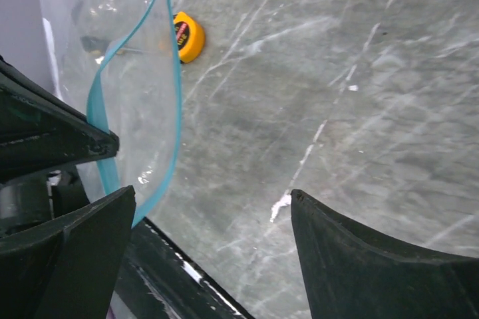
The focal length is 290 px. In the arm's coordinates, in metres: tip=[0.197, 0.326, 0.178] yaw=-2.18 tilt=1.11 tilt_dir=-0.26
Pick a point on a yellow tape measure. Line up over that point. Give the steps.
Yellow tape measure: at (190, 34)
Spot straight below the gripper: (312, 194)
Error right in the image ≈ -0.134 m
Error up in the image ≈ 0.199 m
Image right, in the arm's axes = (cos(yaw), sin(yaw)) = (cos(-2.18), sin(-2.18)) = (-0.572, -0.820)
Image up, in the arm's axes = (-sin(yaw), cos(yaw)) = (0.820, -0.572)
Move = error right * image right + error up * image up = -0.134 * (-0.572, -0.820) + 0.199 * (0.820, -0.572) = (0.240, -0.004) m
Goal = tip + move = (0.197, 0.326) + (0.240, -0.004) = (0.437, 0.322) m
Length of the move = sqrt(0.240^2 + (-0.004)^2) = 0.240 m
Lined up already (within 0.02 m)? 0.240 >= 0.02, so no
